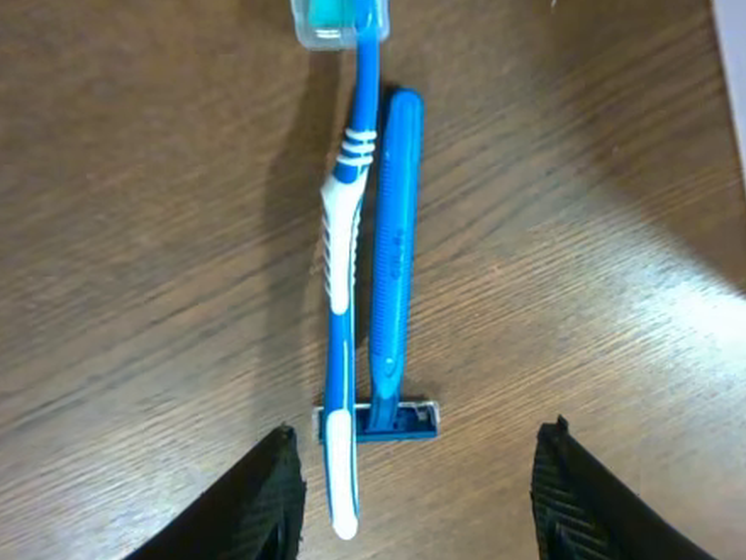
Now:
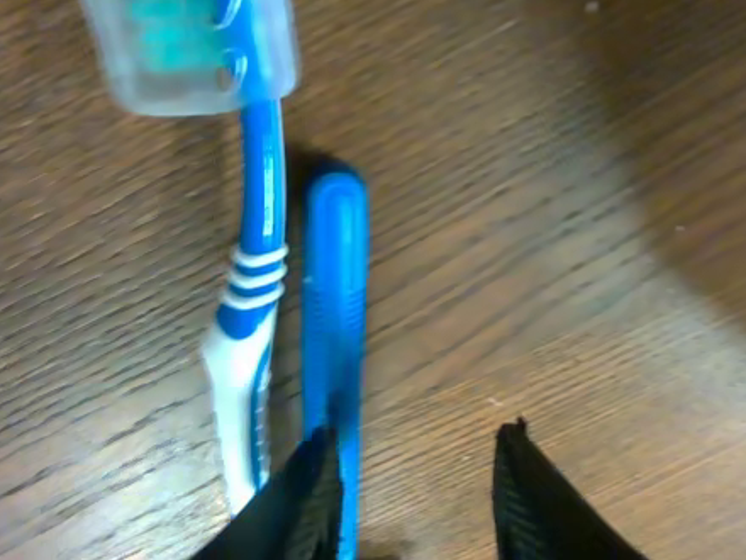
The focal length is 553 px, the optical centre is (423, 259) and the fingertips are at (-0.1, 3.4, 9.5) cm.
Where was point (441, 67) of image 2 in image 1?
[465, 34]
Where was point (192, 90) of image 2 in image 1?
[336, 35]
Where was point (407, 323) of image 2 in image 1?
[441, 203]
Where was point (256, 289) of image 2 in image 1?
[359, 153]
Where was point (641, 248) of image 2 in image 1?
[589, 162]
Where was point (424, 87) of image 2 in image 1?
[455, 46]
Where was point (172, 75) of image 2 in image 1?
[327, 26]
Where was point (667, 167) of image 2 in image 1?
[602, 106]
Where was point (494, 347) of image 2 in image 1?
[496, 226]
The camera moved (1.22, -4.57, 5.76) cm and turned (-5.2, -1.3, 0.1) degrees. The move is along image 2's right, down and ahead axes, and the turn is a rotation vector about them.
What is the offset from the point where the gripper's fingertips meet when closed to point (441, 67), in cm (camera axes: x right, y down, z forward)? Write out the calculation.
Match in image 1: (465, 34)
Lens distortion: small
With the camera's turn undone = (465, 34) rotated by (5.2, 1.3, -0.1) degrees = (479, -28)
Shift in y = -28 - 67 = -95 px
Pixels from centre = -28 - 259 = -287 px
Depth = (focal length * move down - pixels from centre * move ahead) / shift = (553 * (-4.57) - (-287) * 5.76) / (-95) = (-2527.21 - (-1653.12)) / (-95) = -874.09 / (-95) = 9.2 cm
Right of the camera = (x - centre x) * depth / focal length = (441 - 423) * 9.2 / 553 = 0.3 cm
Down from the camera = (y - centre y) * depth / focal length = (67 - 259) * 9.2 / 553 = -3.2 cm
Offset = (right, down, depth) - fingertips = (0.3, -3.2, 9.2) - (-0.1, 3.4, 9.5) = (0.4, -6.6, -0.3) cm
Would closing now pinch that exact spot? no
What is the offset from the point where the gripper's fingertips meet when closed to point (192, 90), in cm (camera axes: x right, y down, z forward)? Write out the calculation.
Match in image 1: (336, 35)
Lens distortion: small
With the camera's turn undone = (336, 35) rotated by (5.2, 1.3, -0.1) degrees = (345, -25)
Shift in x = 345 - 192 = 153 px
Pixels from centre = 345 - 423 = -78 px
Depth = (focal length * move right - pixels from centre * move ahead) / shift = (553 * 1.22 - (-78) * 5.76) / 153 = (674.66 - (-449.28)) / 153 = 1123.94 / 153 = 7.3 cm
Right of the camera = (x - centre x) * depth / focal length = (192 - 423) * 7.3 / 553 = -3.0 cm
Down from the camera = (y - centre y) * depth / focal length = (90 - 259) * 7.3 / 553 = -2.2 cm
Offset = (right, down, depth) - fingertips = (-3.0, -2.2, 7.3) - (-0.1, 3.4, 9.5) = (-2.9, -5.6, -2.2) cm
Would closing now pinch that exact spot? no
